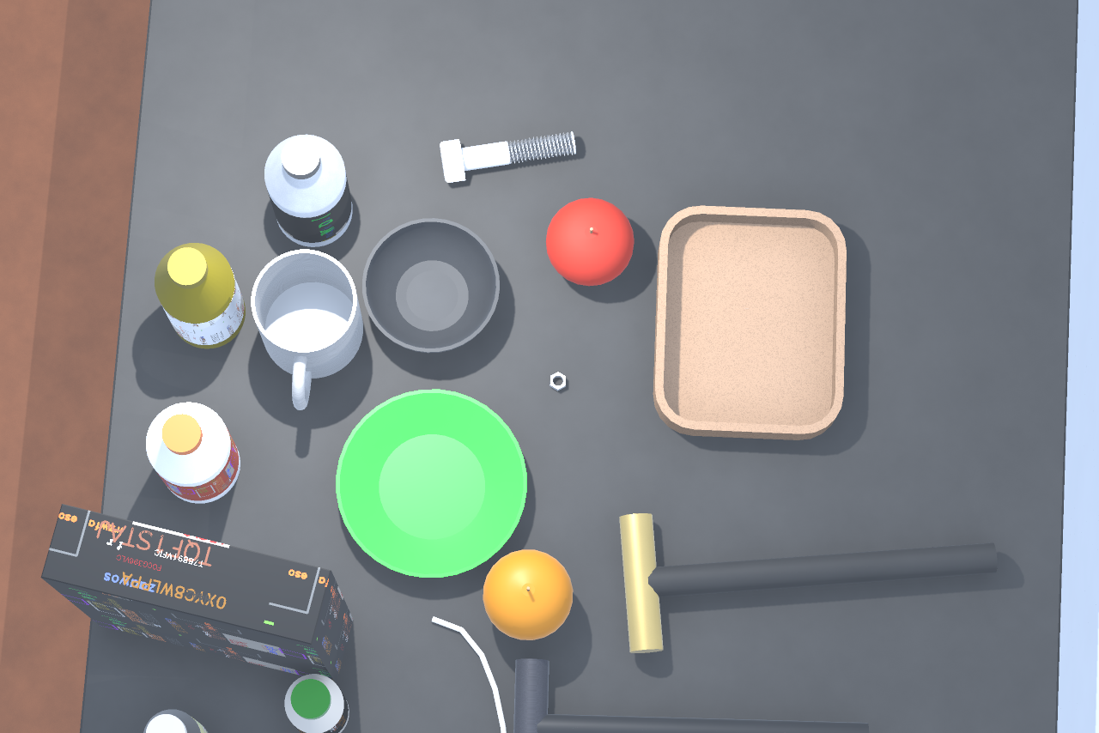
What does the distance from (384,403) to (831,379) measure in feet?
1.209

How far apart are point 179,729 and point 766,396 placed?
555 mm

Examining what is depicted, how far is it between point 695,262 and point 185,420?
0.456 m

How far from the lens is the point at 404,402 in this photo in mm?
2361

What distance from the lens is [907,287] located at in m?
2.408

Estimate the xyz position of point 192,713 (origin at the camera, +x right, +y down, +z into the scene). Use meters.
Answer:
(-0.286, 0.279, 2.329)

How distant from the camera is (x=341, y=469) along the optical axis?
234.7cm

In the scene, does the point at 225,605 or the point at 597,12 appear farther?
the point at 597,12

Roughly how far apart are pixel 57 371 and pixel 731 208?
3.301 feet

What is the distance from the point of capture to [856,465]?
2377 mm

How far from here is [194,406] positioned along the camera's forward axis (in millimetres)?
2271

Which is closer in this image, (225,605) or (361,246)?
(225,605)

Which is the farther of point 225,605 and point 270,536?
point 270,536

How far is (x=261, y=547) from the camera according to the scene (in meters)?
2.356

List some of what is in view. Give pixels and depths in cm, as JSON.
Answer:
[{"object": "bottle", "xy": [193, 452], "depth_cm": 224.3}]

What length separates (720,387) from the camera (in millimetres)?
2385

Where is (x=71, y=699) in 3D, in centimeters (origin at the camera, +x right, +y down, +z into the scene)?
(-50.2, 35.1, 304.9)

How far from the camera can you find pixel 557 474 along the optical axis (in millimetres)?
2372
